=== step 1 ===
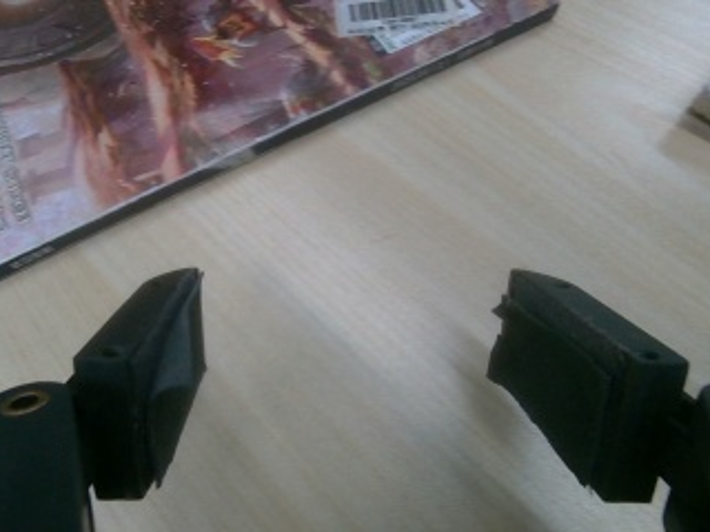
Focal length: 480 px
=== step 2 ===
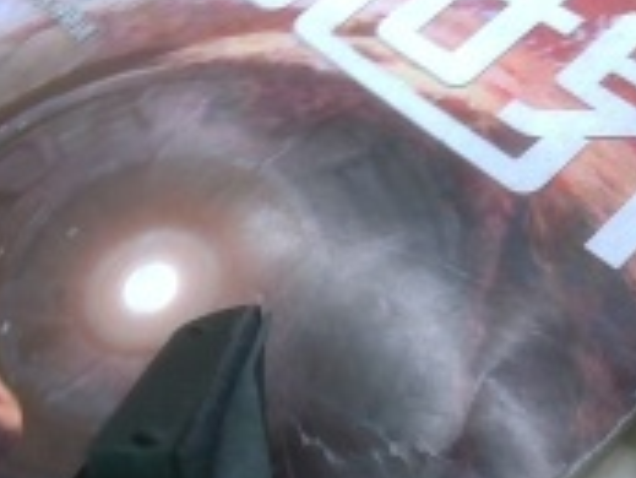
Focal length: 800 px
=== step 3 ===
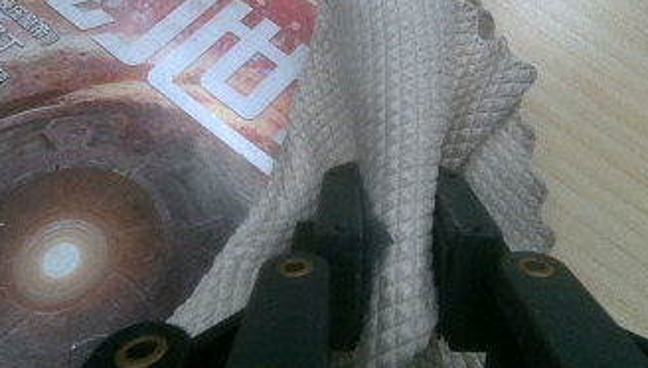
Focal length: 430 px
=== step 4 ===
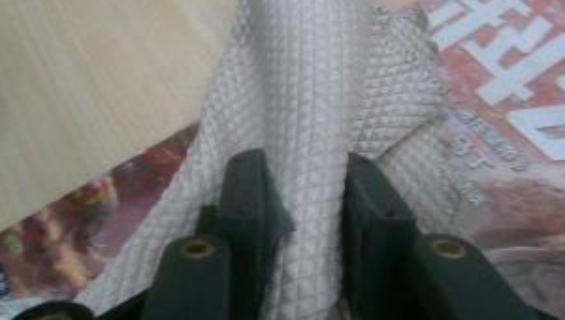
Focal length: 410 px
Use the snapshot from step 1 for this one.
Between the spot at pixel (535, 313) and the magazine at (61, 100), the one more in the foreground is the spot at pixel (535, 313).
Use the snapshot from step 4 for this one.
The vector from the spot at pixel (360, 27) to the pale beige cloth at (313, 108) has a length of 2.4 cm.
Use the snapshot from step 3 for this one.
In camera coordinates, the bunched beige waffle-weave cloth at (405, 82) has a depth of 8.9 cm.
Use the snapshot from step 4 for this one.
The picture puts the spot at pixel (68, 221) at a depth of 11.4 cm.
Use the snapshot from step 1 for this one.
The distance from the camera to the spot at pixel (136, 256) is 12.6 cm.
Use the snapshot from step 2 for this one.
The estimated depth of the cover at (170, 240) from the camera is 11.2 cm.
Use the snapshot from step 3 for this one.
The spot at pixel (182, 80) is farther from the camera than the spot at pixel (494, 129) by 2.6 cm.
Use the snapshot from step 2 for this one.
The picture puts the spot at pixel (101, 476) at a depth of 6.5 cm.
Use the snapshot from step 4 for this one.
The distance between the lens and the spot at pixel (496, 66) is 14.3 cm.
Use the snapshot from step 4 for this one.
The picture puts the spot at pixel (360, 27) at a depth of 9.3 cm.
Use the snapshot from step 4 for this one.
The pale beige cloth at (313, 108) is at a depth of 8.5 cm.
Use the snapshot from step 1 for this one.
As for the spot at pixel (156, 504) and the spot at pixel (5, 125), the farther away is the spot at pixel (5, 125).
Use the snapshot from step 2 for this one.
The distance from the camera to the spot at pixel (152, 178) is 11.9 cm.
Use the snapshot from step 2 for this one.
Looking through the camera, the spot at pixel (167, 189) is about 11.7 cm away.
